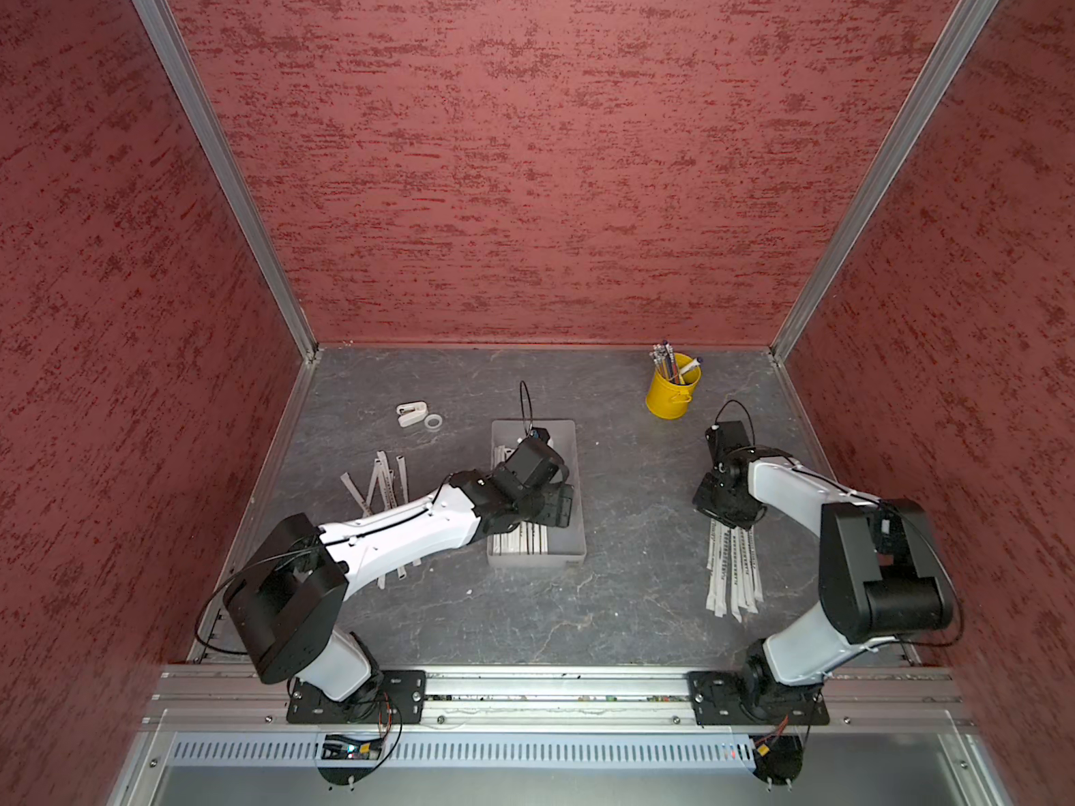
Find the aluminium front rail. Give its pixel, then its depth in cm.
(867, 695), 77.4 cm
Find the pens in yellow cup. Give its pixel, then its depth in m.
(662, 352), 0.976 m
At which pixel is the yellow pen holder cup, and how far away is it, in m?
(668, 399), 1.045 m
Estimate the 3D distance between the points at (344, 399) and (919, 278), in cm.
114.2
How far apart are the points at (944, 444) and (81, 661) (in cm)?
127.4
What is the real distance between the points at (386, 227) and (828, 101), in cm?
82.7
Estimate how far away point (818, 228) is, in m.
1.021
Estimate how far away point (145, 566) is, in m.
0.729
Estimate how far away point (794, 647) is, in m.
0.605
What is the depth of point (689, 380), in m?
1.053
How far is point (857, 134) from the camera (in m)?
0.876
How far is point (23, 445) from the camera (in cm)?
55.5
